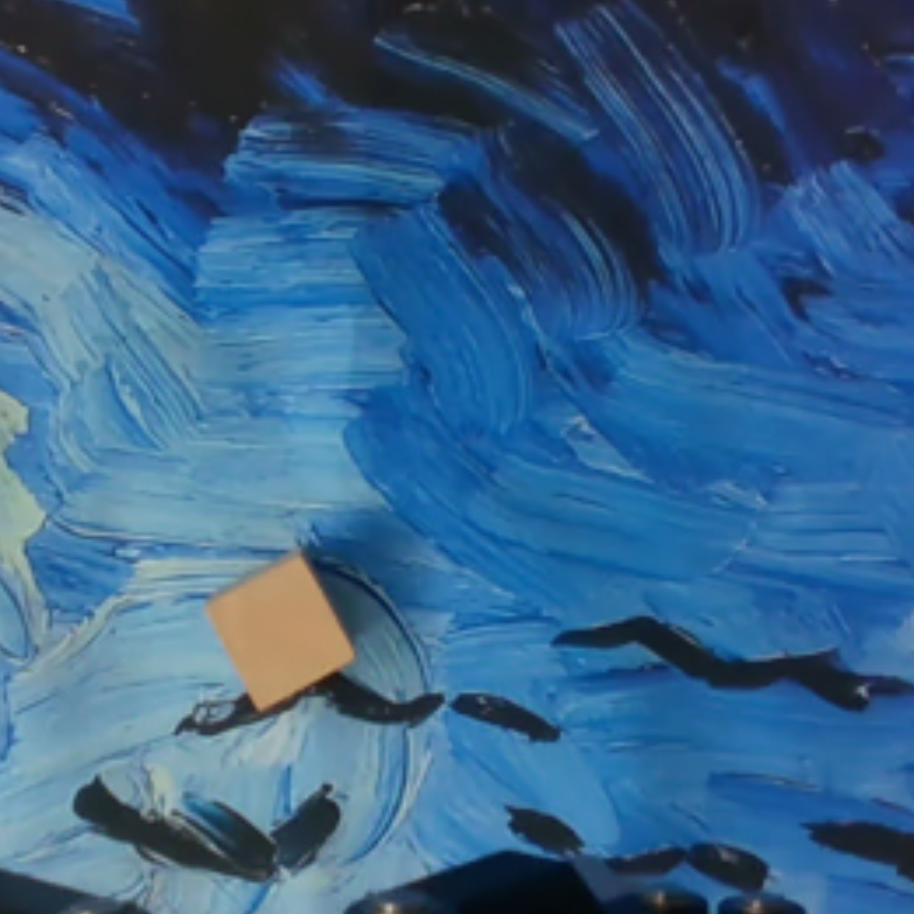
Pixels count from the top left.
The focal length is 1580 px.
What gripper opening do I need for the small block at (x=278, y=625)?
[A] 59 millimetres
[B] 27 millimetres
[B] 27 millimetres
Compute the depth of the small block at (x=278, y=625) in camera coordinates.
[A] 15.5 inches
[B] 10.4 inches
[A] 15.5 inches
